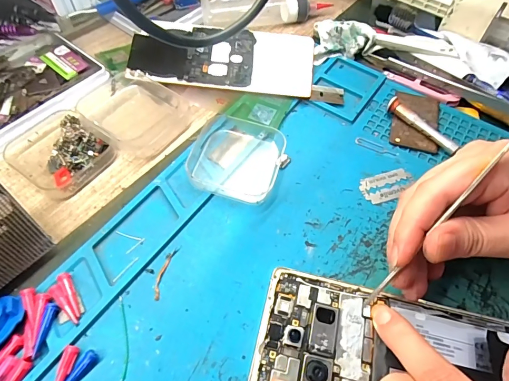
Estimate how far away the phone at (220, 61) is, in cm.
32.0
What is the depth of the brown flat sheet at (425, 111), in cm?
29.5
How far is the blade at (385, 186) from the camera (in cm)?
26.2
